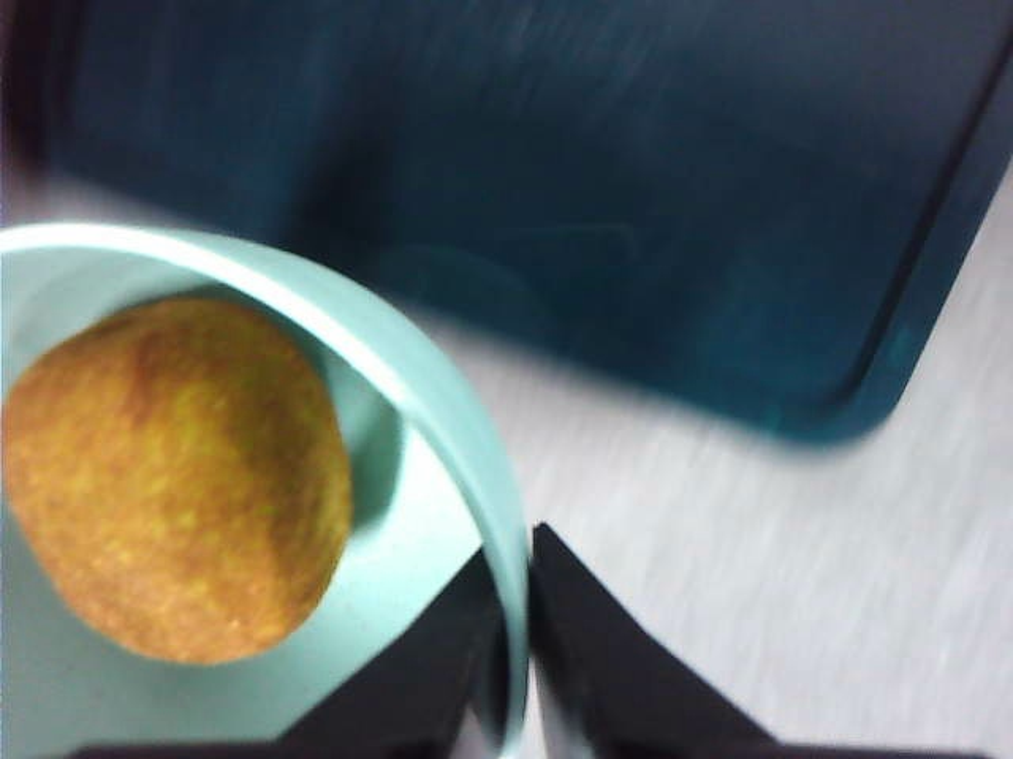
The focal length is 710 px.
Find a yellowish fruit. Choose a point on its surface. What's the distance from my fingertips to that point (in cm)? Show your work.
Where the fingertips would meet: at (524, 548), depth ≈ 12.3 cm
Yellowish fruit: at (176, 476), depth ≈ 10.4 cm
Ahead = object depth − fingertip depth = 10.4 − 12.3 = -1.9 cm
Right of the fingertips ≈ -5.1 cm
Down from the fingertips ≈ -1.5 cm
Straight-line distance = √(ahead² + right² + down²) = √((-1.9)² + (-5.1)² + (-1.5)²) = 5.6 cm
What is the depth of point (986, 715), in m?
0.224
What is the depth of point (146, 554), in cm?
10.6
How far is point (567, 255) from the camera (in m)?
0.204
